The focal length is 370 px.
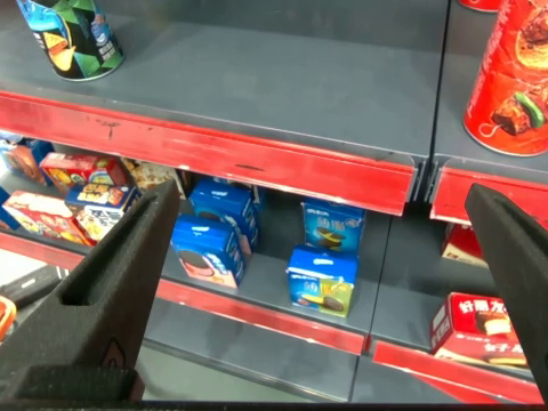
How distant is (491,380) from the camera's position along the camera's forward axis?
1.829 ft

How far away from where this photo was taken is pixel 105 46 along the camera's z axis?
348mm

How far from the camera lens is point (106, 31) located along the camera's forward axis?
34.7cm

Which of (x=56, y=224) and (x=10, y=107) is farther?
(x=56, y=224)

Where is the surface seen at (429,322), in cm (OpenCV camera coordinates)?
(26.0, 19.5, 60.6)

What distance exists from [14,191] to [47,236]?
0.128 metres

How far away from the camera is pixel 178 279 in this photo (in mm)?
673

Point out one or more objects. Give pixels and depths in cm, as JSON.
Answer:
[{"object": "red can", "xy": [547, 74], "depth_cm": 21.2}]

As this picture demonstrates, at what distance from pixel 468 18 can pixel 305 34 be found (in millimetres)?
170

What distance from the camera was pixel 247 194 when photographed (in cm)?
62.9

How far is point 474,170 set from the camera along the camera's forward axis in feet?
0.852

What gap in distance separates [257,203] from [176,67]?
36.2 cm

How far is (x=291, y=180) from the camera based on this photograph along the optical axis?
0.298 m

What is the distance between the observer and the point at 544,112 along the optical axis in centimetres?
22.9

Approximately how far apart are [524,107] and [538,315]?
20.0 cm

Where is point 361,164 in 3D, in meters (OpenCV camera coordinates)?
(0.065, -0.030, 0.273)

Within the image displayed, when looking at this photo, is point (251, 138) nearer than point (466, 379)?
Yes

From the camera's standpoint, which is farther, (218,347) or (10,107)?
(218,347)
